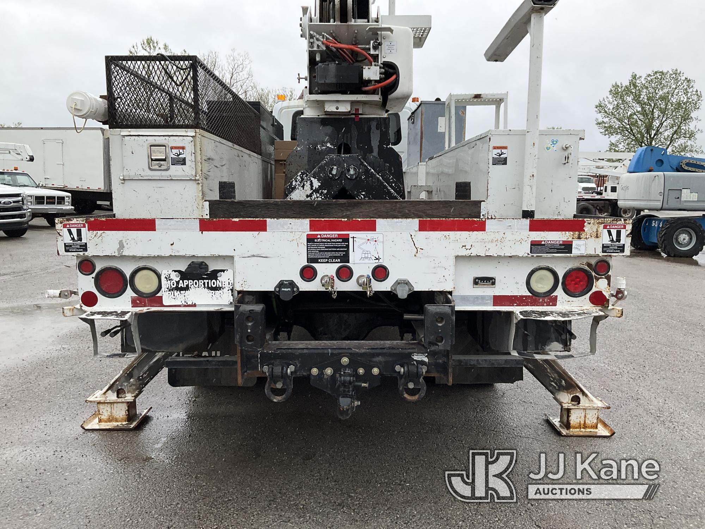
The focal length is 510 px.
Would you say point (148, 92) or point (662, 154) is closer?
point (148, 92)

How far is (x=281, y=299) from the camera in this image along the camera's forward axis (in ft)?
10.2

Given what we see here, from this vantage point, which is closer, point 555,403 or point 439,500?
point 439,500

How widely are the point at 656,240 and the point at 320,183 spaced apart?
13585 mm

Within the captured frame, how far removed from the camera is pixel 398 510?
2629mm

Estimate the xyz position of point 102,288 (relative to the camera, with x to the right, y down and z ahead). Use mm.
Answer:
(-1377, 131, 2828)

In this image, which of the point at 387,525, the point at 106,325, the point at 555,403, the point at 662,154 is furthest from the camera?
the point at 662,154

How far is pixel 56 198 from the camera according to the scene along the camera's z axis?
16328 mm

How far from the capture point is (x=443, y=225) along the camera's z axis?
2746 millimetres

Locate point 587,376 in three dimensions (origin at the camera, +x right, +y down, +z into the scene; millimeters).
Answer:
(2116, 1011, 4621)

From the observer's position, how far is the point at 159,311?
2836 mm

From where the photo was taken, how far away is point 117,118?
2.80 metres

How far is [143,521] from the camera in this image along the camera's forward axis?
253 centimetres

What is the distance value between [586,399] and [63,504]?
3212mm

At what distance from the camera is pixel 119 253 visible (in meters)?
2.76

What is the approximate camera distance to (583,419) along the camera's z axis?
3441 mm

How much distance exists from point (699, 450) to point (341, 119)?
131 inches

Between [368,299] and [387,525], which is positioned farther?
[368,299]

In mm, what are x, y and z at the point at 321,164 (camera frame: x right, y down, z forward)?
(-204, -661, 3393)

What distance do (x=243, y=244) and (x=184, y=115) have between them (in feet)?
2.91

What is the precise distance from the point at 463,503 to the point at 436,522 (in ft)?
0.80

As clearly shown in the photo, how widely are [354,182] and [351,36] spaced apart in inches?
40.1

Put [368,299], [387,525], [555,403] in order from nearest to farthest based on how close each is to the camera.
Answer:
1. [387,525]
2. [368,299]
3. [555,403]
